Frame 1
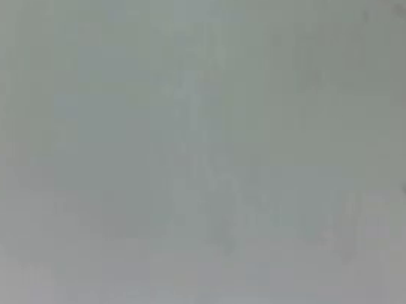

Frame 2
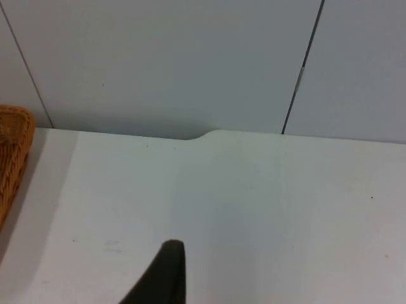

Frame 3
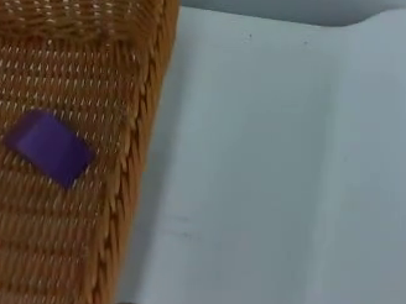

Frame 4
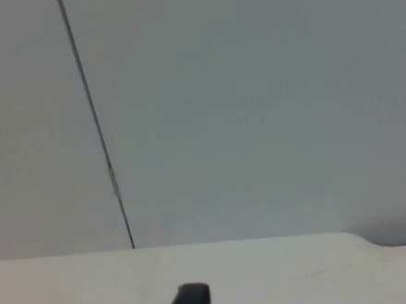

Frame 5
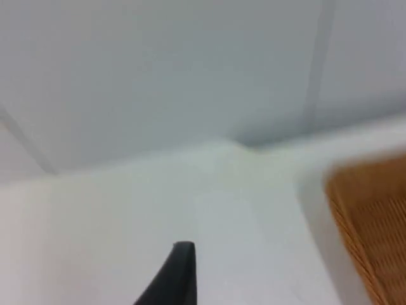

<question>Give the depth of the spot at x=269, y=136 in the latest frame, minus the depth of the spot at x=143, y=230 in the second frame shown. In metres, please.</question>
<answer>0.096 m</answer>
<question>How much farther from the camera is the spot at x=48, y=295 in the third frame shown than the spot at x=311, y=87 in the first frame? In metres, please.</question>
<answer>0.216 m</answer>
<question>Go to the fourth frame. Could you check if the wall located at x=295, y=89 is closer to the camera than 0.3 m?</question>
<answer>no</answer>
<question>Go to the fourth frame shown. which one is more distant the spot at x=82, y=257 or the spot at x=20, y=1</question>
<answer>the spot at x=82, y=257</answer>
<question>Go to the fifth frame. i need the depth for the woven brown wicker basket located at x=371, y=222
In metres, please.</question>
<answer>approx. 0.513 m</answer>
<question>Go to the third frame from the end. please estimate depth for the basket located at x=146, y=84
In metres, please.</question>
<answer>approx. 0.508 m</answer>
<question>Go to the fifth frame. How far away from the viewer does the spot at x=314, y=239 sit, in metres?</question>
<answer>approx. 0.511 m</answer>
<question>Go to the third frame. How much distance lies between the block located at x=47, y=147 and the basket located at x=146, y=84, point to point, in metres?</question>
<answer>approx. 0.090 m</answer>
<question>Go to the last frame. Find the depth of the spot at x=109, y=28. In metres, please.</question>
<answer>approx. 0.403 m</answer>
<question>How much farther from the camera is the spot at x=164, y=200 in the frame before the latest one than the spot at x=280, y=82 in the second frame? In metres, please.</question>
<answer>0.091 m</answer>
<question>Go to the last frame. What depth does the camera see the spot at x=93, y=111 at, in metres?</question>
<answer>approx. 0.499 m</answer>
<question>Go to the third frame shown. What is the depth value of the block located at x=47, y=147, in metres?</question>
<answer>approx. 0.538 m</answer>
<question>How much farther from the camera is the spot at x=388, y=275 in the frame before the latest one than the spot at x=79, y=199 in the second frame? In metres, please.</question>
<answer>0.088 m</answer>
